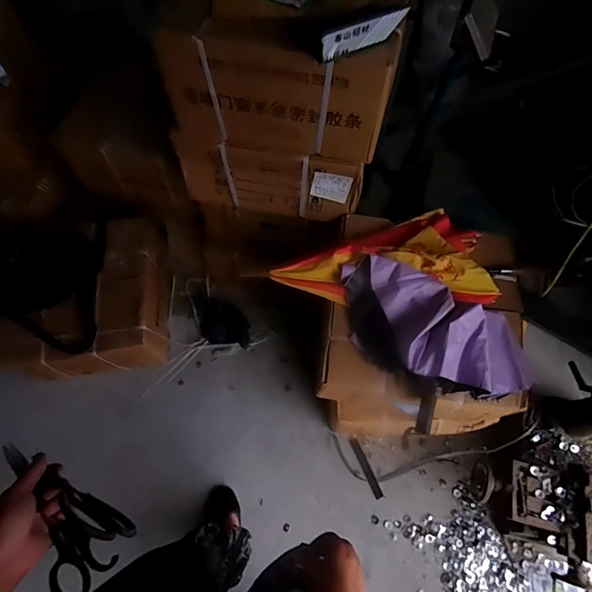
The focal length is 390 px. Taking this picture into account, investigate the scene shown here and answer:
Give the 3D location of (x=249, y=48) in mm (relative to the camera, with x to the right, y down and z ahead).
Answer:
(-92, -487, 767)

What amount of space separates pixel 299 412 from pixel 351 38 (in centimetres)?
112.5

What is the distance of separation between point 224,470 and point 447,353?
0.866 metres

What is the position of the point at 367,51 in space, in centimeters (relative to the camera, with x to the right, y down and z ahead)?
(13.1, -44.9, 71.7)

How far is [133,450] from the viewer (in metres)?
1.315

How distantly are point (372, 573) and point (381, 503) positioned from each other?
0.193 metres

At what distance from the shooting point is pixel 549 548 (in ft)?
4.086

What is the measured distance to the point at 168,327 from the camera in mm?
1522

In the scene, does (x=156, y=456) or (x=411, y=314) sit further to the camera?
(x=156, y=456)

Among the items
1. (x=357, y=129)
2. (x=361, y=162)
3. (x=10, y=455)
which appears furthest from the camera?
(x=361, y=162)

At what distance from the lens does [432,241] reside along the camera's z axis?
1004 millimetres

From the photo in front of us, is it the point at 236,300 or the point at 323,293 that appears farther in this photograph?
the point at 236,300

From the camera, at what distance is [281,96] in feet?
2.618

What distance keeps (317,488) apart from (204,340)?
65.7 centimetres

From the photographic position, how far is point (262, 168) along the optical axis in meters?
1.043

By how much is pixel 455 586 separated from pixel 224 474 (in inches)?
31.08

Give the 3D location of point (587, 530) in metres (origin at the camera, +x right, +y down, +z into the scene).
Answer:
(0.779, 0.627, 1.043)

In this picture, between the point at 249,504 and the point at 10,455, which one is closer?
the point at 10,455

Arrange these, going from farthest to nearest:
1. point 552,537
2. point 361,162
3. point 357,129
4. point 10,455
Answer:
point 552,537, point 361,162, point 357,129, point 10,455

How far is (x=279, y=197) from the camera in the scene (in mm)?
1118

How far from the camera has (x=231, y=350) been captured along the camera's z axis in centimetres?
147.4

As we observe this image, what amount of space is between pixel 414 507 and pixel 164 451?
0.854 m

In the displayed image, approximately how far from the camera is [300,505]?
1267mm
